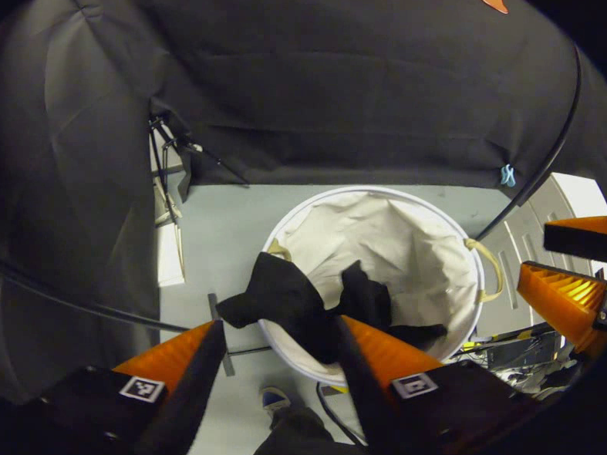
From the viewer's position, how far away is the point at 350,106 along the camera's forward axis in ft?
2.30

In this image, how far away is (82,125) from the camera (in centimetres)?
39.4

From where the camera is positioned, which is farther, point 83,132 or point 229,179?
point 229,179

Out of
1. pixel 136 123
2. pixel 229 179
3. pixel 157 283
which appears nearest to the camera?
pixel 136 123

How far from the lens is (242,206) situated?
1.04 metres

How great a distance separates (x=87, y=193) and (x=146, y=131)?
32.3 cm

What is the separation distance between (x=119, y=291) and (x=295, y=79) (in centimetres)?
96.4

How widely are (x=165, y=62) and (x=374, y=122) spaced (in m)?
0.73

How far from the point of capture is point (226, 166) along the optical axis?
0.94 metres

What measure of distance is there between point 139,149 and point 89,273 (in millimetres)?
486

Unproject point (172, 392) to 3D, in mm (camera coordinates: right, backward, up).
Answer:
(-46, -62, -71)

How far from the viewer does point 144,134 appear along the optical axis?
0.64m

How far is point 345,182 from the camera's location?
1.07 metres

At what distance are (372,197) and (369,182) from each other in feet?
2.04

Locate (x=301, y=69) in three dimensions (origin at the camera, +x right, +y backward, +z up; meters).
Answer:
(0.010, -0.585, 0.522)

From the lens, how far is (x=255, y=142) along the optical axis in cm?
85.1

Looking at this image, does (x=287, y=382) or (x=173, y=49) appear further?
(x=287, y=382)

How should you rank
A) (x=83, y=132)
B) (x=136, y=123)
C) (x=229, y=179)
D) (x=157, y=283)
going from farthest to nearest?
(x=229, y=179), (x=157, y=283), (x=136, y=123), (x=83, y=132)

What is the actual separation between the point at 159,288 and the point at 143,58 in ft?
3.19

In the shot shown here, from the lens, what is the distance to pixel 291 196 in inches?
42.21

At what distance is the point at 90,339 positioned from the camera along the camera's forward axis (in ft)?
1.40

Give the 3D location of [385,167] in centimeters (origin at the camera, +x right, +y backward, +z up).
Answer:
(35.0, -97.5, 28.0)

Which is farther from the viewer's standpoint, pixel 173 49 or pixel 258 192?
pixel 258 192
